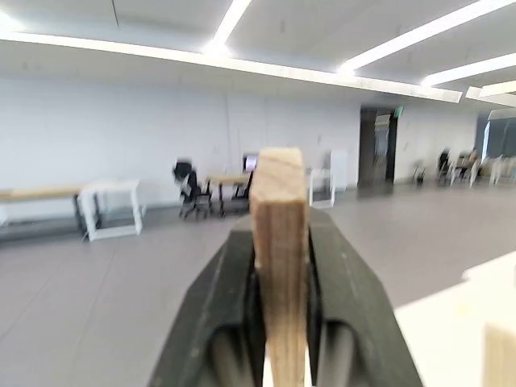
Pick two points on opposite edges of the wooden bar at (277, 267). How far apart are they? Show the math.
Real span ≈ 1.3 cm
Edge pixels: (256, 268), (305, 266)
Apparent span = sqrt((305 - 256)^2 + (268 - 266)^2) = 49 px
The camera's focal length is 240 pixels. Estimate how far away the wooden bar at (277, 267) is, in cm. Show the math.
Distance from the camera = focal length * real span / apparent span = 240 * 1.3 / 49 = 6.4 cm
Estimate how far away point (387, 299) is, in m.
0.06
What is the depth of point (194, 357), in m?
0.05
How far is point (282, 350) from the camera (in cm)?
8.2
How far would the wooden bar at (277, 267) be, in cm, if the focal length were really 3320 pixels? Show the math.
Distance from the camera = focal length * real span / apparent span = 3320 * 1.3 / 49 = 88.1 cm
